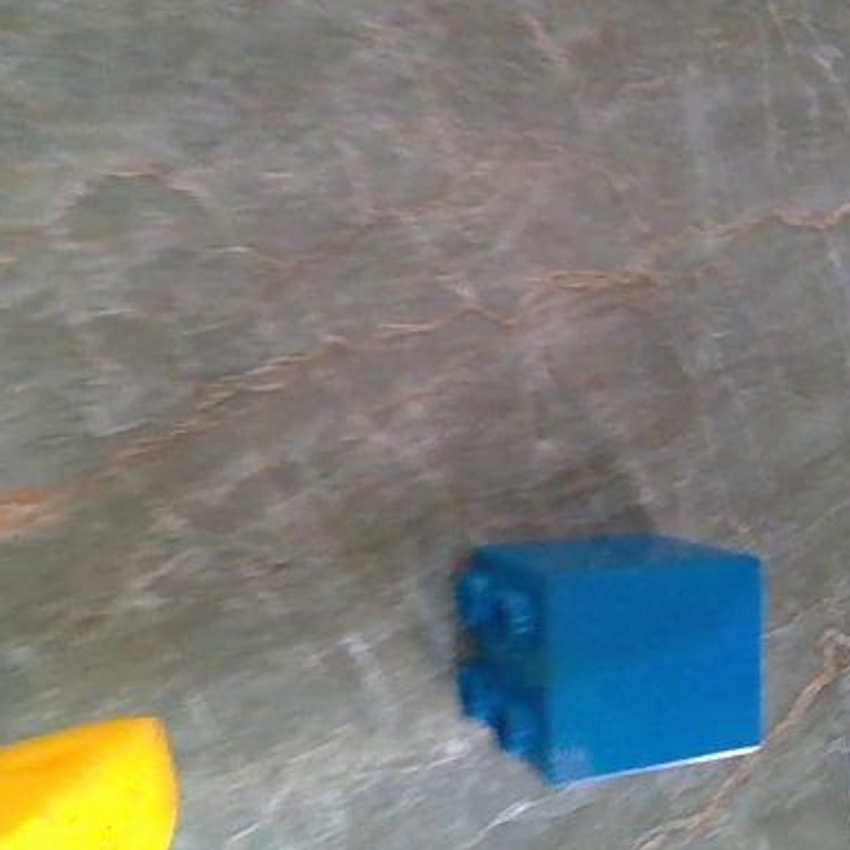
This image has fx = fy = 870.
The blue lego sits 13 cm from the camera.
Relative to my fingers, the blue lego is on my right.
